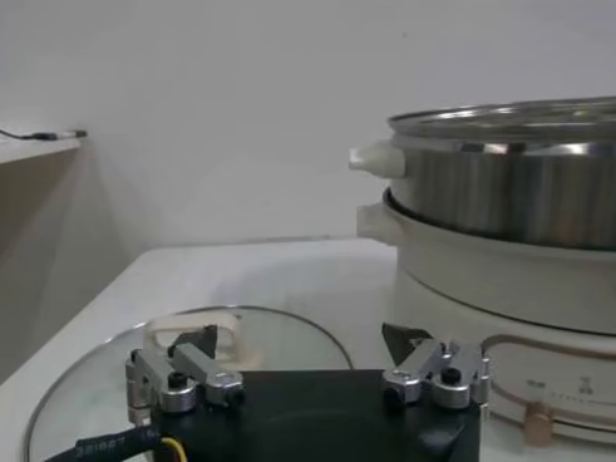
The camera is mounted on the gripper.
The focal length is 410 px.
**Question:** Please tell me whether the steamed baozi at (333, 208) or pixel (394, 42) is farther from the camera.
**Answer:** No steamed baozi visible.

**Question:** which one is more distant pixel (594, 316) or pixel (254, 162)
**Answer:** pixel (254, 162)

